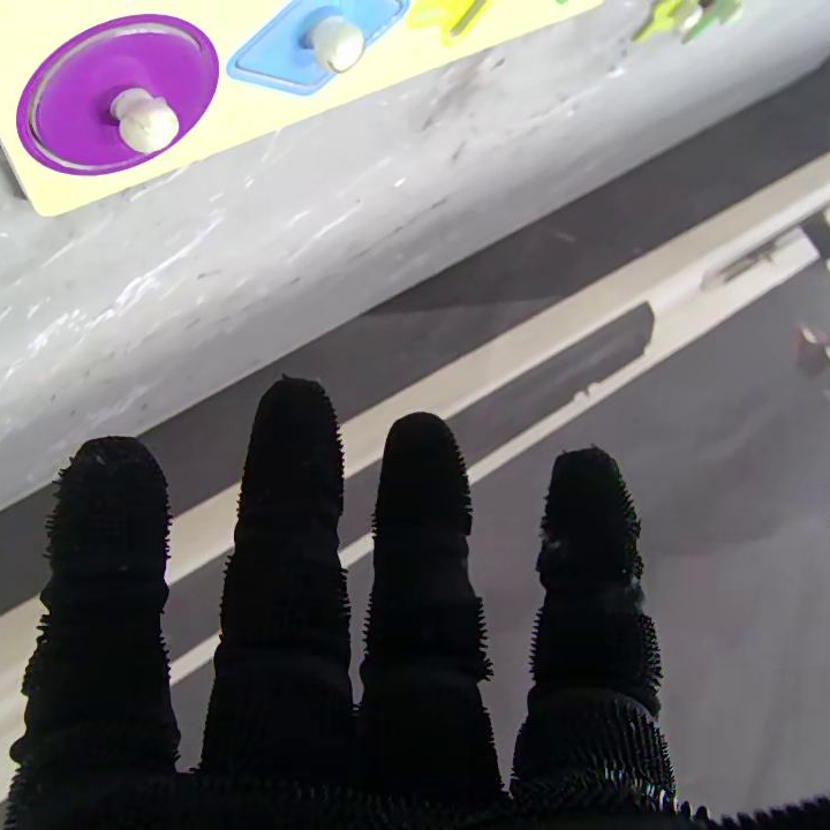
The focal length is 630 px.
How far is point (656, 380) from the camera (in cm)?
63.1
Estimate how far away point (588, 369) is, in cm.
60.7
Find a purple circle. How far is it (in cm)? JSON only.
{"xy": [146, 53], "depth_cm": 13.9}
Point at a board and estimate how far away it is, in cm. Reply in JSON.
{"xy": [54, 53], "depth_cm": 12.5}
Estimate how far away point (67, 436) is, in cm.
37.3
